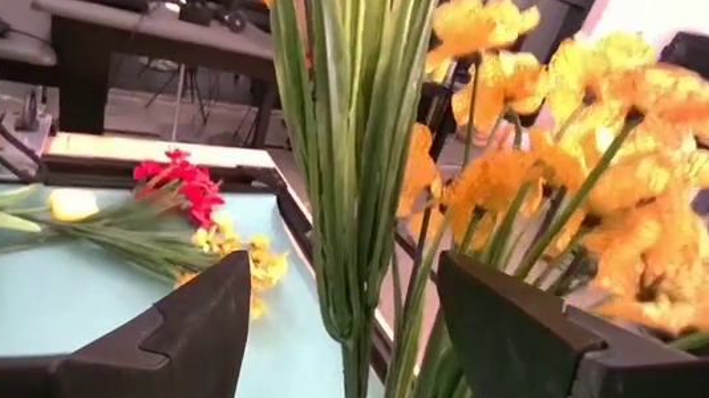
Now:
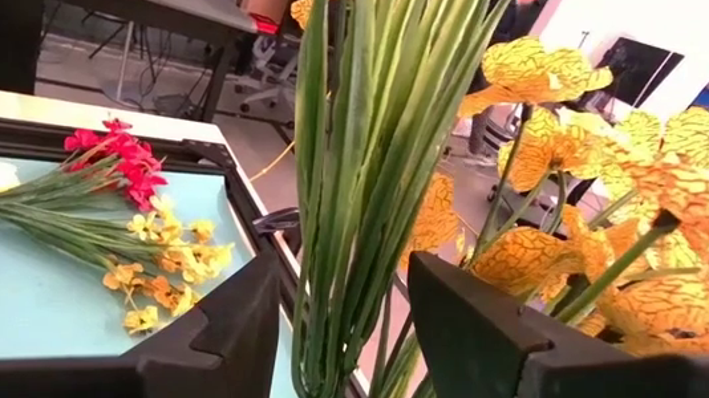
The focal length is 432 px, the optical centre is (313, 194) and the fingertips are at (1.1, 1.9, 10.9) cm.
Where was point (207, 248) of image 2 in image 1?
[265, 256]
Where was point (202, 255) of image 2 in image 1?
[261, 262]
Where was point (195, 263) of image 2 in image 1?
[255, 269]
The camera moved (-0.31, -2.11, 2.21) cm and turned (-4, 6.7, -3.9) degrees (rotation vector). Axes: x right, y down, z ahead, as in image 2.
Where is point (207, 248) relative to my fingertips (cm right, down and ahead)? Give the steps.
Same point in image 1: (265, 256)
Lens distortion: small
Without the rotation = (265, 256) rotated by (4, -6.7, 3.9) degrees = (210, 221)
Disparity in y = 221 − 248 = -27 px
Pixels from centre = 221 − 194 = 27 px
Depth = (focal length × move down − pixels from centre × move ahead) ÷ disparity = (432 × (-2.11) − 27 × 2.21) ÷ (-27) = (-911.52 − 59.67) ÷ (-27) = -971.19 ÷ (-27) = 36.0 cm
Right of the camera = (x − centre x) × depth ÷ focal length = (207 − 313) × 36.0 ÷ 432 = -8.8 cm
Down from the camera = (y − centre y) × depth ÷ focal length = (248 − 194) × 36.0 ÷ 432 = 4.5 cm
From the fingertips = (right, down, depth) − fingertips = (-8.8, 4.5, 36.0) − (1.1, 1.9, 10.9) = (-9.9, 2.6, 25.1) cm
Is that point where the fingertips would close? no
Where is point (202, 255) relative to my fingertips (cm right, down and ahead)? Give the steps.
Same point in image 1: (261, 262)
Lens distortion: small
Without the rotation = (261, 262) rotated by (4, -6.7, 3.9) degrees = (206, 227)
Disparity in y = 227 − 255 = -28 px
Pixels from centre = 227 − 194 = 33 px
Depth = (focal length × move down − pixels from centre × move ahead) ÷ disparity = (432 × (-2.11) − 33 × 2.21) ÷ (-28) = (-911.52 − 72.93) ÷ (-28) = -984.45 ÷ (-28) = 35.2 cm
Right of the camera = (x − centre x) × depth ÷ focal length = (202 − 313) × 35.2 ÷ 432 = -9.0 cm
Down from the camera = (y − centre y) × depth ÷ focal length = (255 − 194) × 35.2 ÷ 432 = 5.0 cm
From the fingertips = (right, down, depth) − fingertips = (-9.0, 5.0, 35.2) − (1.1, 1.9, 10.9) = (-10.1, 3.1, 24.3) cm
Is that point where the fingertips would close? no
